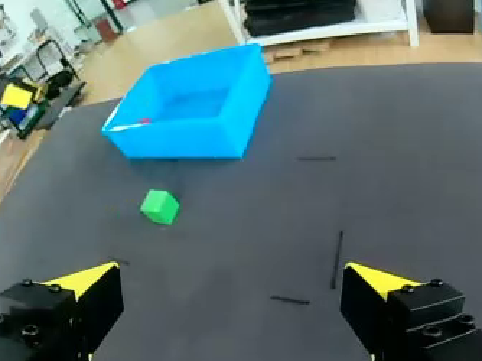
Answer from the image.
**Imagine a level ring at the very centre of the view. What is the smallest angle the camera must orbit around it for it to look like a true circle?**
44°

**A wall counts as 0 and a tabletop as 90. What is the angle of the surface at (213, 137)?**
4°

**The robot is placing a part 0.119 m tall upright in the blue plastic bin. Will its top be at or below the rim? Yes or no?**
No

